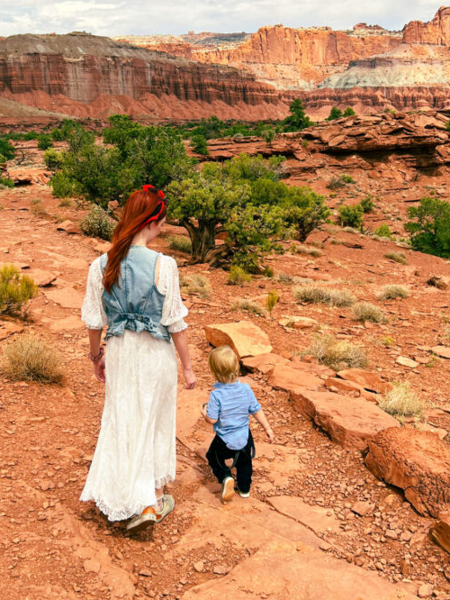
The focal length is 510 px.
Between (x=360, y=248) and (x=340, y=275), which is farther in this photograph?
(x=360, y=248)

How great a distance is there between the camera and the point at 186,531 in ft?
10.9

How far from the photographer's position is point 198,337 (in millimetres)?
7076

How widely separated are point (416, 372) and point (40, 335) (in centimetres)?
476

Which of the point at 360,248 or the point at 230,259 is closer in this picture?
the point at 230,259

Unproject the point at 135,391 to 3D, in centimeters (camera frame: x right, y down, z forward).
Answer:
(-52, 53, 299)

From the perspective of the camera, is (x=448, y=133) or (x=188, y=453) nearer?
(x=188, y=453)

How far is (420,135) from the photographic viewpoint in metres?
33.2

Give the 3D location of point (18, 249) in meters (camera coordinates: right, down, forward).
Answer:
(-4.75, -1.17, 11.44)

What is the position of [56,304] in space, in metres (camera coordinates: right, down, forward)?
(-2.62, 0.07, 7.79)

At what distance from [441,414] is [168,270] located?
375cm

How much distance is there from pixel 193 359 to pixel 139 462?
334 cm

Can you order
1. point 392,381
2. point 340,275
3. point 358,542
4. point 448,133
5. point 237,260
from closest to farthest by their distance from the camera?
1. point 358,542
2. point 392,381
3. point 237,260
4. point 340,275
5. point 448,133

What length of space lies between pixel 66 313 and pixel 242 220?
5.32m

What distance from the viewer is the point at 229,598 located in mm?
2825

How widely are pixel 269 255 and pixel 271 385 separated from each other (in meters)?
9.70

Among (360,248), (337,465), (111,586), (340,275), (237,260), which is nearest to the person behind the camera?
(111,586)

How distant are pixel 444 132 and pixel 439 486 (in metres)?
35.2

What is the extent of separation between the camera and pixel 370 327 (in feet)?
28.6

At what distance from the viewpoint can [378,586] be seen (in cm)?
297

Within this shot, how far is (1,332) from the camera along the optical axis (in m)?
6.01

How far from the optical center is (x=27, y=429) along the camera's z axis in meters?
4.23

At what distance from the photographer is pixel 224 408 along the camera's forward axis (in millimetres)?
3522
